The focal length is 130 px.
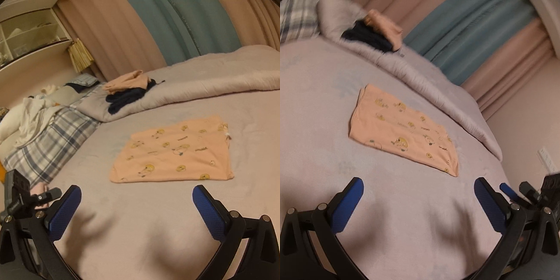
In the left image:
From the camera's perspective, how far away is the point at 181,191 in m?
0.259

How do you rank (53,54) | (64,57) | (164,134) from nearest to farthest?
(164,134) < (53,54) < (64,57)

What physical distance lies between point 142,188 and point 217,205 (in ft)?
0.873

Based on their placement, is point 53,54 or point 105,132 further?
point 53,54

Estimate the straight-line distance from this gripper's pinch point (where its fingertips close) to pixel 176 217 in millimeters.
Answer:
156

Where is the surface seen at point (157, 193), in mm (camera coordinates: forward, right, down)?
(286, 41, 123)

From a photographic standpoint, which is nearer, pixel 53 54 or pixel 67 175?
pixel 67 175

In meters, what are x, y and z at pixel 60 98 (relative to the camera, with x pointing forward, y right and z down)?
(1.047, -0.741, -0.404)

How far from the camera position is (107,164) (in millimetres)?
493

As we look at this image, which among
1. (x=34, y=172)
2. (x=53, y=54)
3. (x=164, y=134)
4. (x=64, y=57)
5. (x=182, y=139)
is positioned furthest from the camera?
(x=64, y=57)

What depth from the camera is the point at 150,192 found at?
0.977ft

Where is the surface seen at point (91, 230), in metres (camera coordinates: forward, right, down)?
(0.270, -0.126, 0.233)

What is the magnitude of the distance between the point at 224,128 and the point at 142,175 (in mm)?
272

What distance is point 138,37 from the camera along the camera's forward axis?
1081 mm

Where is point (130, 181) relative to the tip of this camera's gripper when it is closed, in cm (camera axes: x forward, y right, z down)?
(22.9, -2.6, 7.4)

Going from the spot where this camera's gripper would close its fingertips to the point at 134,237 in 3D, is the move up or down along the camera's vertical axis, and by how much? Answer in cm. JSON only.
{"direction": "down", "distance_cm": 15.4}

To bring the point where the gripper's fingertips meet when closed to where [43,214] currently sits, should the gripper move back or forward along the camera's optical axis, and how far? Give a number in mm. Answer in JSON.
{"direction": "back", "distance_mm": 67}

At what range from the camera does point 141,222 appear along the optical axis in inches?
9.48

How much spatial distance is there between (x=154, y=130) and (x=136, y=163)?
6.91 inches

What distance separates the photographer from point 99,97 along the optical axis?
96.4cm

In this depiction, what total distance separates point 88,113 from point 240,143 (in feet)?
3.083

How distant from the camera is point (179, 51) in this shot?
1060 millimetres

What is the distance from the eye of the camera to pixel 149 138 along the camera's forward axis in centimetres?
48.9

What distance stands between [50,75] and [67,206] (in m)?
1.724

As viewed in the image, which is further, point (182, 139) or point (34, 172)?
point (34, 172)

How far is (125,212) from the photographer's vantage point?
0.919 ft

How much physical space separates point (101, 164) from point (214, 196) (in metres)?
0.426
